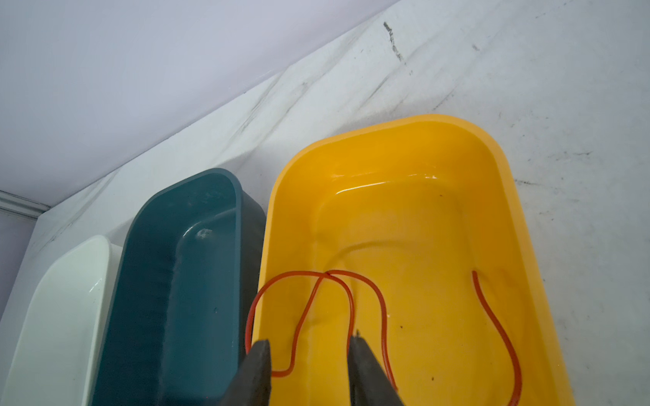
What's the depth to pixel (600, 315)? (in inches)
6.6
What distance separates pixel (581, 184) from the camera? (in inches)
7.6
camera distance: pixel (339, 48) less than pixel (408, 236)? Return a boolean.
false
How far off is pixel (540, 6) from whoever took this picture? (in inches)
10.1
